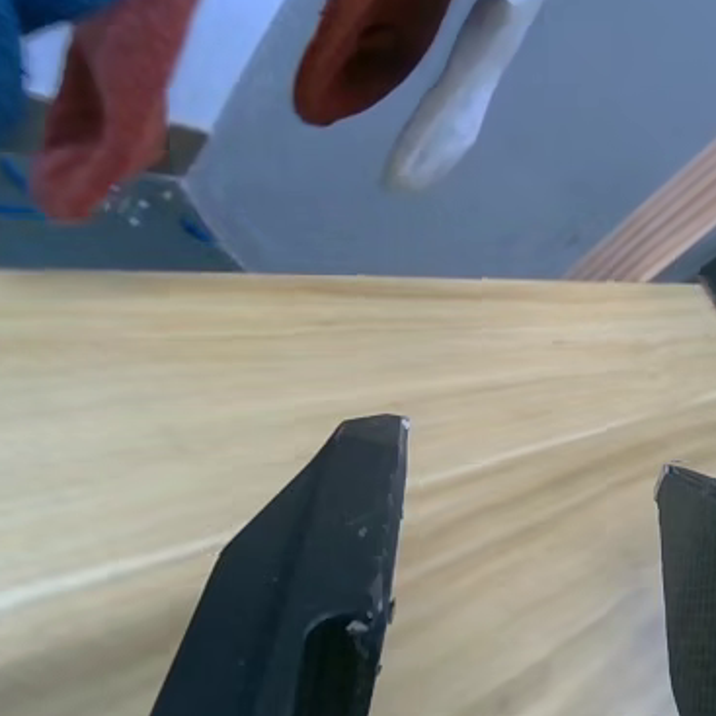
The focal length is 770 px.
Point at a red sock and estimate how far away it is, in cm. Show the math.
Location: (106, 114)
Edges: (65, 70), (164, 101)
Span in the image = √((164 − 65)² + (101 − 70)²) = 104 px
True span ≈ 2.5 cm
Distance = focal length × true span / span in the image = 770 × 2.5 / 104 = 18.5 cm
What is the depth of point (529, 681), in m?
0.286
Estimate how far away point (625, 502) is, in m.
0.385
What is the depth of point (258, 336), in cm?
32.2
